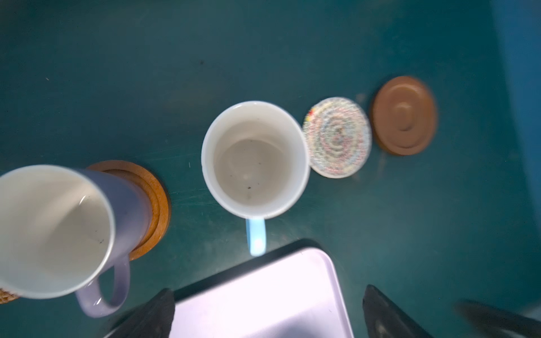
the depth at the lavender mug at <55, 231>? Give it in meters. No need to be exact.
0.17 m

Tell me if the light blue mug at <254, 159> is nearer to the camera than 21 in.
yep

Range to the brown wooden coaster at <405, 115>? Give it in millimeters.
284 mm

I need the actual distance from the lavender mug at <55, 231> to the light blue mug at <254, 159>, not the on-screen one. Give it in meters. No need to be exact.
0.20 m

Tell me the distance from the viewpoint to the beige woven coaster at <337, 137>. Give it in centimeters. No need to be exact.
27 cm

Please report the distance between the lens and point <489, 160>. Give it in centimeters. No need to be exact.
32 cm

